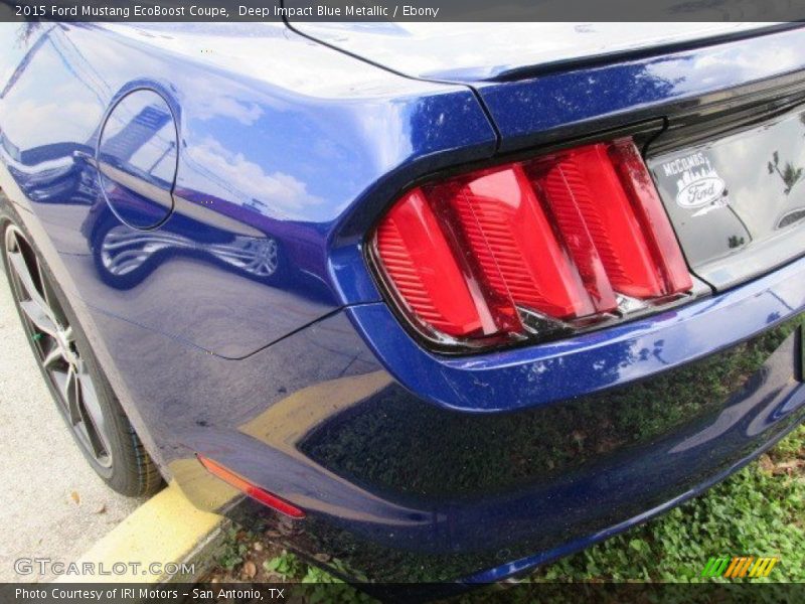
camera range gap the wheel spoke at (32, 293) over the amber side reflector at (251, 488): 2 feet.
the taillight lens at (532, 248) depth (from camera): 4 feet.
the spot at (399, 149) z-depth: 4 feet.
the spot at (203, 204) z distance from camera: 4 feet.
